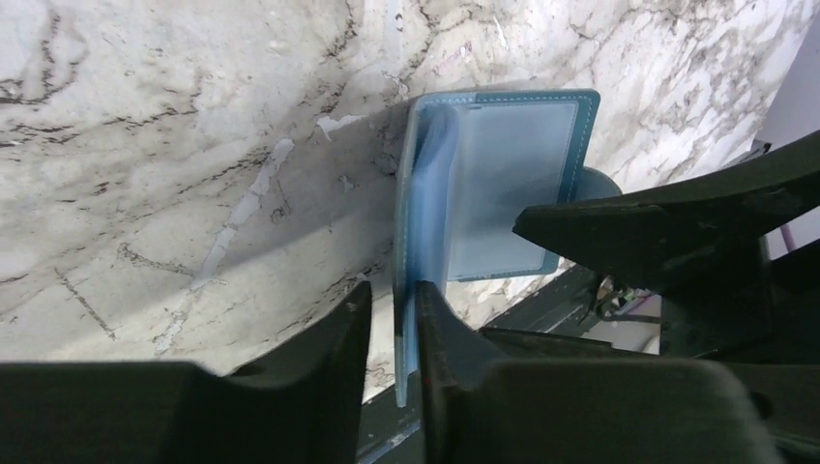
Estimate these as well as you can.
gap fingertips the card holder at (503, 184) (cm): 8.4
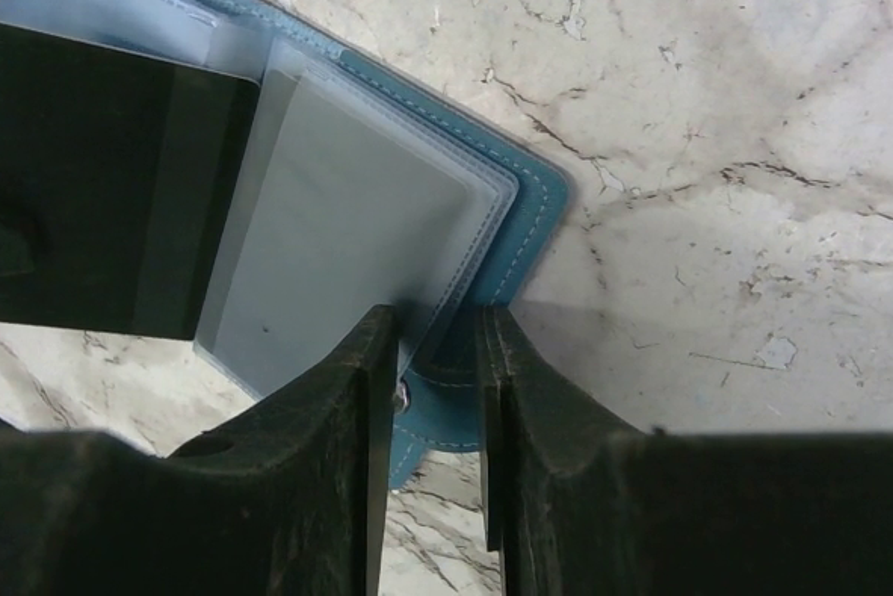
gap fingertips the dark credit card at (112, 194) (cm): 8.2
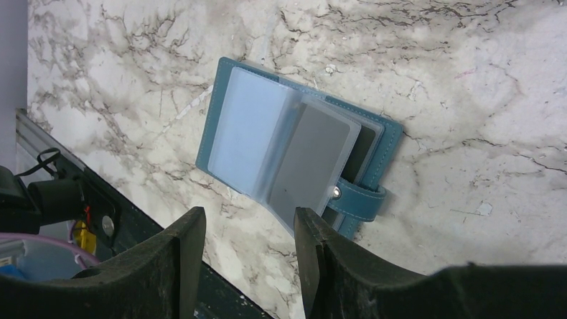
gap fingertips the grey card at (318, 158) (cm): 8.1
